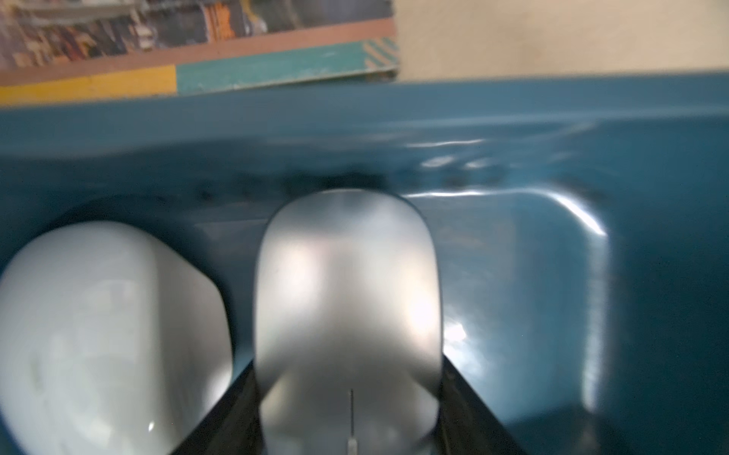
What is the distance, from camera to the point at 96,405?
6.5cm

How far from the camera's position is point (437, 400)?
0.068 metres

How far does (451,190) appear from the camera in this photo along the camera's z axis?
0.092 m

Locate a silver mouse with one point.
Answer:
(347, 296)

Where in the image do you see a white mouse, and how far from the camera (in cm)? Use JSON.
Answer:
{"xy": [106, 334], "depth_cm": 6.8}

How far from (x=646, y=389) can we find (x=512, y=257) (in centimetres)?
6.9

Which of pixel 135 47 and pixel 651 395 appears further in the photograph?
pixel 651 395

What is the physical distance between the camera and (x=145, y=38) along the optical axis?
0.069m

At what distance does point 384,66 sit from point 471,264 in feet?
0.236

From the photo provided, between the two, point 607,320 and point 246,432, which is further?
point 607,320

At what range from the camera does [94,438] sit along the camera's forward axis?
0.065 metres

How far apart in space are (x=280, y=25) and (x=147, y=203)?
0.070m

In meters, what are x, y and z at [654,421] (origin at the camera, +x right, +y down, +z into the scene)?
(0.113, 0.071, 0.096)

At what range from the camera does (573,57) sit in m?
0.087

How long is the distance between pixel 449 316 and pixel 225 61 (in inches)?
4.31

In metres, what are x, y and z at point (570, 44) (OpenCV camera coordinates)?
(0.074, -0.056, 0.087)

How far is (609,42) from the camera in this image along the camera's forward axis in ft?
0.286

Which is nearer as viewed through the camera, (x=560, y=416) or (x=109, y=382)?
(x=109, y=382)

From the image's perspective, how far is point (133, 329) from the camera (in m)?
0.070
